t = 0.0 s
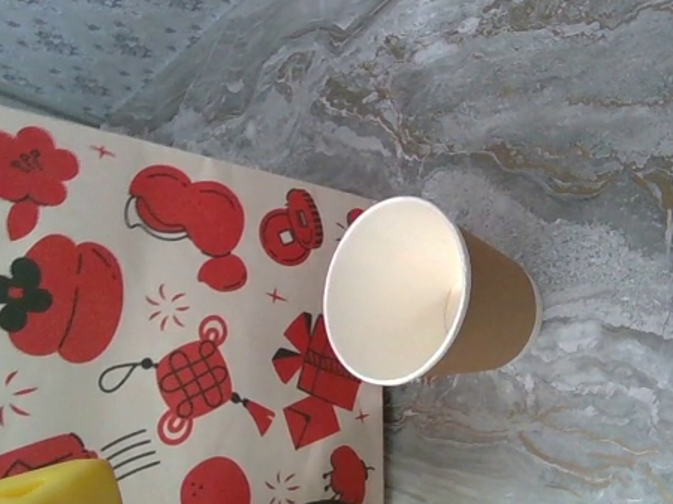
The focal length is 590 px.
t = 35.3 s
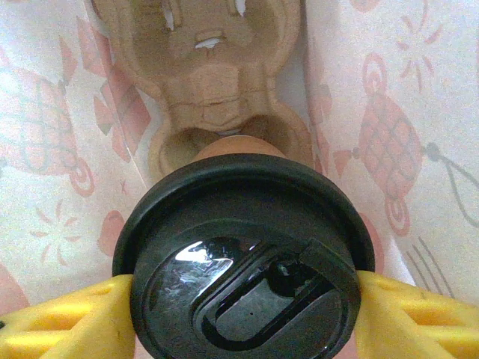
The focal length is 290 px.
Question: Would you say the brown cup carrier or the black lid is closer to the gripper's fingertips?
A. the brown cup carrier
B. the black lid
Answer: B

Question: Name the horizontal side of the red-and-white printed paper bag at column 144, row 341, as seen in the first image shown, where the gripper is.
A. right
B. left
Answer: A

